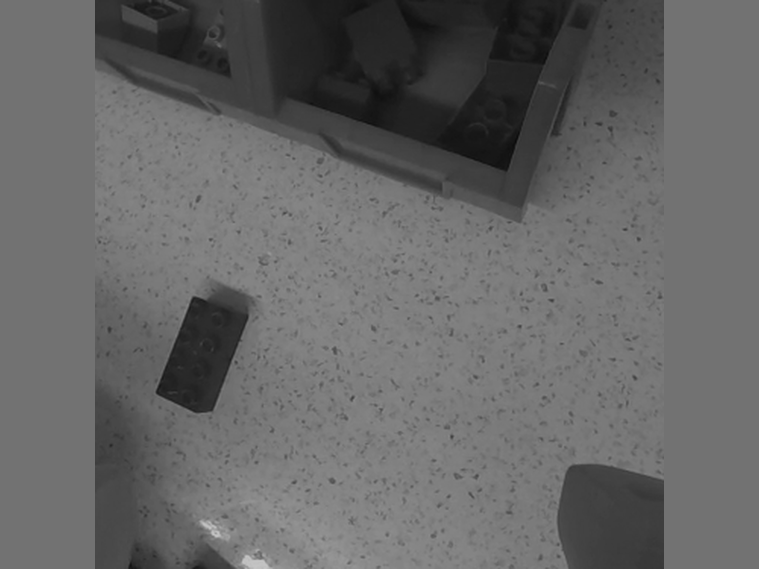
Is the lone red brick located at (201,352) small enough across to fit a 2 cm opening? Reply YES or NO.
NO.
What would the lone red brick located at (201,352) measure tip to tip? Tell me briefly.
Maybe 6.4 cm.
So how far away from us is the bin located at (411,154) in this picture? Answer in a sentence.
The depth is 30.1 cm.
